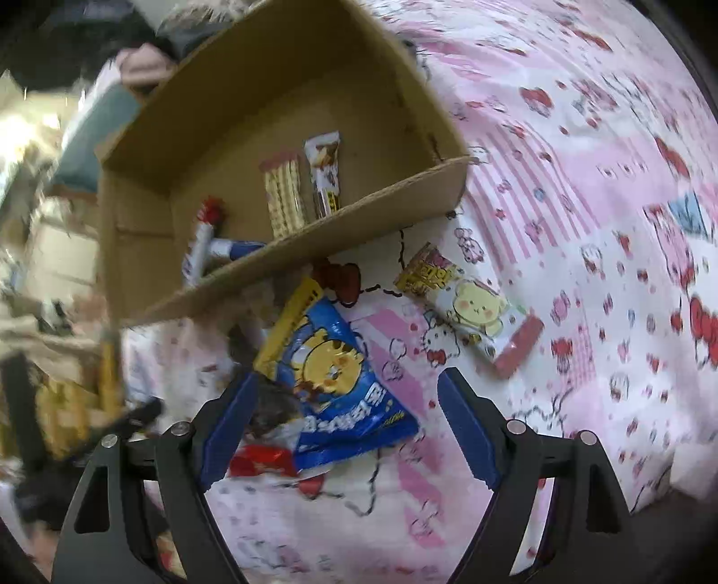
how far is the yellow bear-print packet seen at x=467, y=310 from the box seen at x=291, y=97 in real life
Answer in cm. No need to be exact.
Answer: Approx. 24 centimetres.
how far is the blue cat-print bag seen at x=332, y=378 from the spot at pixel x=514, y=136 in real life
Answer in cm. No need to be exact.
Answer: Approx. 21 centimetres.
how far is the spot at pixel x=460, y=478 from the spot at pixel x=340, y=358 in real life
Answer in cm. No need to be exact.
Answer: Approx. 11 centimetres.
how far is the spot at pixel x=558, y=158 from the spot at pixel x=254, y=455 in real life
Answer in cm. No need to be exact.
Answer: Approx. 31 centimetres.
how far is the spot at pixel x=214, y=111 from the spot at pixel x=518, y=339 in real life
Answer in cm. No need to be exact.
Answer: Approx. 31 centimetres.
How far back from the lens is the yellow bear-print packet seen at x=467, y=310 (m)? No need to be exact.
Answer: Approx. 0.14 metres.
